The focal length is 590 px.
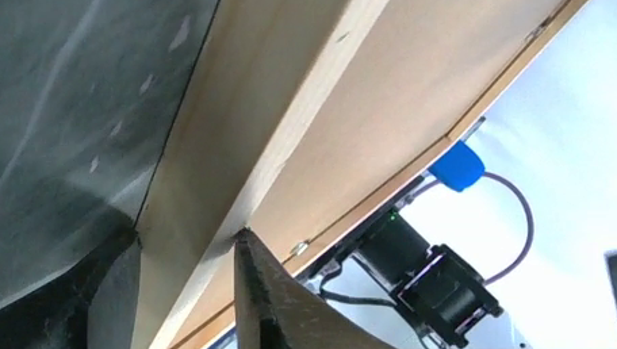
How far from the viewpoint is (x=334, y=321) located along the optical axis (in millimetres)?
90

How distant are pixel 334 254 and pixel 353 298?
8.1cm

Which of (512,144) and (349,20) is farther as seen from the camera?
(512,144)

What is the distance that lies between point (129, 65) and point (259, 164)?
3.6 centimetres

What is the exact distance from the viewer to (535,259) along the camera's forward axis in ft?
2.992

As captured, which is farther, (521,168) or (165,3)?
(521,168)

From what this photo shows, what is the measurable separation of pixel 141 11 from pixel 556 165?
842 millimetres

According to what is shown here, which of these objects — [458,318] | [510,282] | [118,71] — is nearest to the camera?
[118,71]

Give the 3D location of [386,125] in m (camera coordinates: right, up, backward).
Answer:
(0.037, 0.024, -0.299)

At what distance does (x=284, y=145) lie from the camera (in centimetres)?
11.9

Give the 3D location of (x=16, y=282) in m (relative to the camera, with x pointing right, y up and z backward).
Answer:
(-0.063, -0.023, -0.118)

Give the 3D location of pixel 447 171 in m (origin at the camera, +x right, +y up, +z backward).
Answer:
(0.140, 0.004, -0.640)

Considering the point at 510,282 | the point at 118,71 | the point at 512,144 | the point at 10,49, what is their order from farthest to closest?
the point at 510,282 > the point at 512,144 > the point at 118,71 > the point at 10,49

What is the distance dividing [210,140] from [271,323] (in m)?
0.049

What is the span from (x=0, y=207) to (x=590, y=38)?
79.7 centimetres

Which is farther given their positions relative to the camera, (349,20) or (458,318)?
(458,318)

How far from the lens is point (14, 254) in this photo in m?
0.108

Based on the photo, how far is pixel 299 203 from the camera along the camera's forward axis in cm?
28.2

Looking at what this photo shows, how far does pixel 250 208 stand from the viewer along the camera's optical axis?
136 mm

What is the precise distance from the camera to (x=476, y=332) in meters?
0.616

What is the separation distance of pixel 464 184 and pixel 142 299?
516 millimetres

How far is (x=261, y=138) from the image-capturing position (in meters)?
0.111

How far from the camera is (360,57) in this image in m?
0.184
